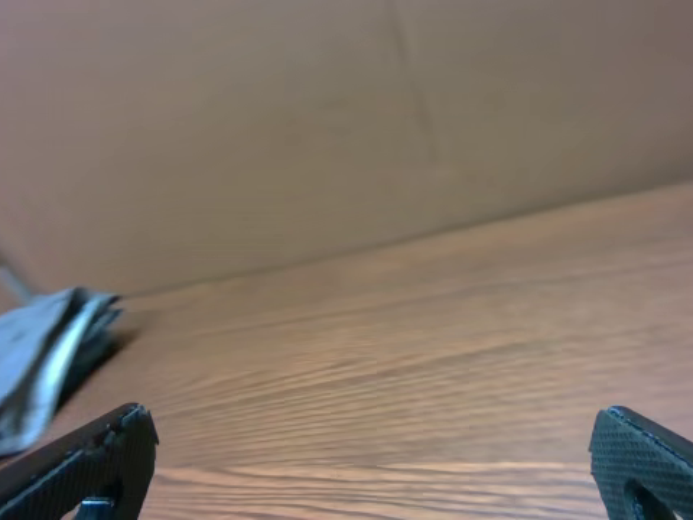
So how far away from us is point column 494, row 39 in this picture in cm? 49.4 cm
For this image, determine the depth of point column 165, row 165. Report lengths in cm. 69.6 cm
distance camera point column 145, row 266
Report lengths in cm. 83.5 cm
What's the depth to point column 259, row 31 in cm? 55.0 cm
